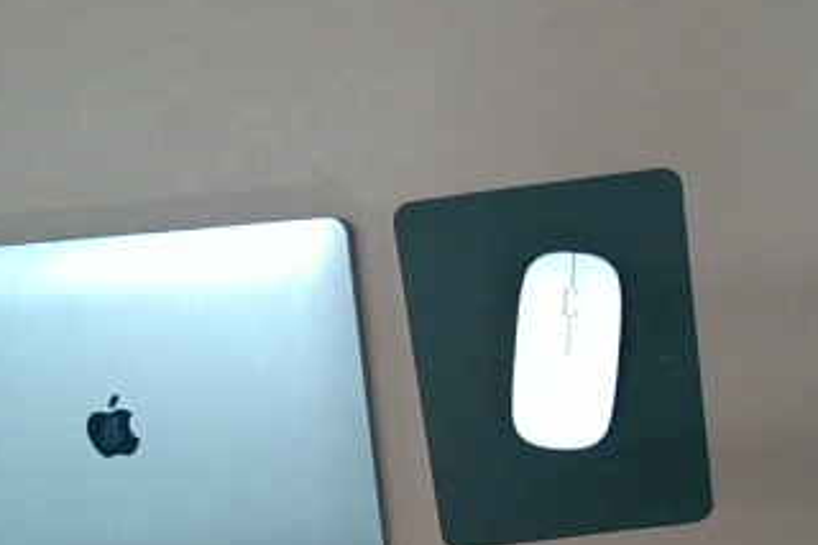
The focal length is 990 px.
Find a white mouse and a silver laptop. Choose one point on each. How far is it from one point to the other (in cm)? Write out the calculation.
White mouse: pixel (563, 372), depth ≈ 55.2 cm
Silver laptop: pixel (93, 415), depth ≈ 57.9 cm
Difference in the image plane ≈ 27.6 cm
Depth difference = 57.9 − 55.2 = 2.7 cm
Straight-line distance = √(difference in the image plane² + depth difference²) = √(27.6² + 2.7²) = 27.7 cm
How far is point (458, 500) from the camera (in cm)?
59.7
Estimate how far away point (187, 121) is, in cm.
55.1
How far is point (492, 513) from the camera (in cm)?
59.8
